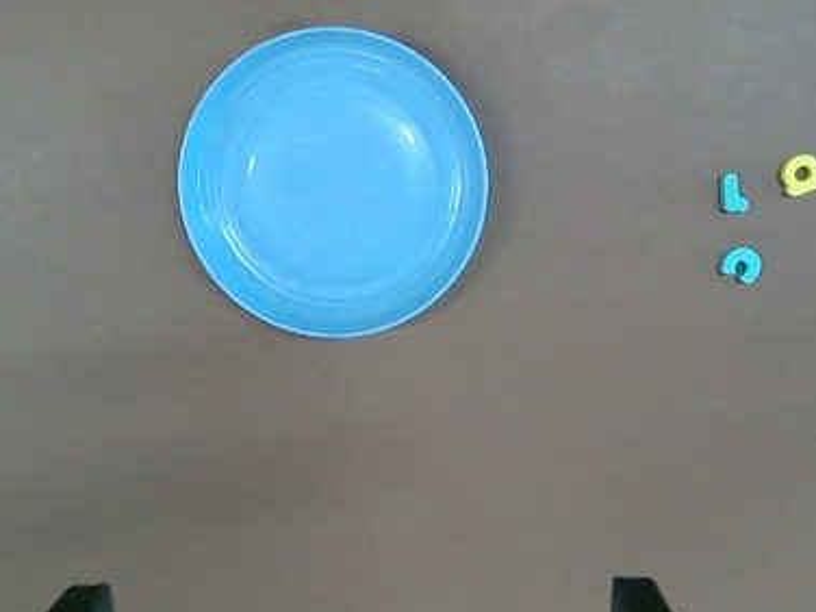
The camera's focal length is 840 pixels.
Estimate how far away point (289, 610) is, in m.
0.601
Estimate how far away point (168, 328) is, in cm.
57.2
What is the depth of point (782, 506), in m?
0.591
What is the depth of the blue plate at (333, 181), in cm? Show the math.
Real size ≈ 19.7 cm
Opposite edges: (334, 27), (334, 337)
Size in pixels = 337 - 27 = 310 px
Depth = focal length · real size / size in pixels = 840 · 19.7 / 310 = 53.4 cm
